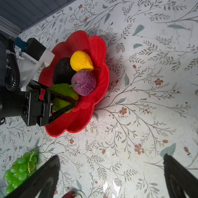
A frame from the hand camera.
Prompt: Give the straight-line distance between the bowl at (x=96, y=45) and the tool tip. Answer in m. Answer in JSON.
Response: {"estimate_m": 0.247}

